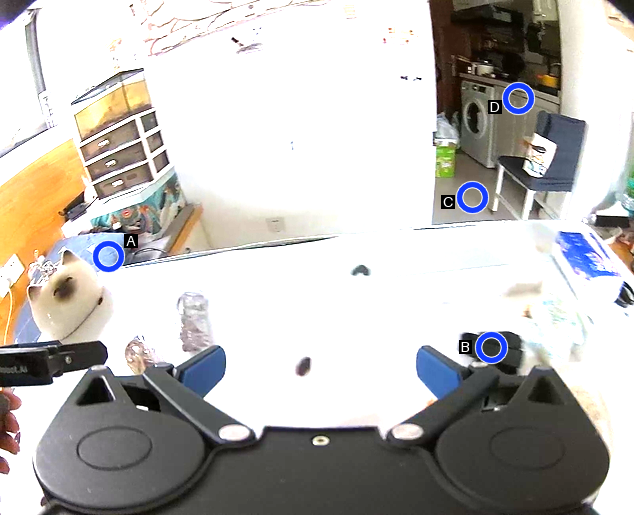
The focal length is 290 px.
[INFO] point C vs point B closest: Point B
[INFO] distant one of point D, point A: Point D
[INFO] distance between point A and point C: 233 centimetres
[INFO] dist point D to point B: 238 centimetres
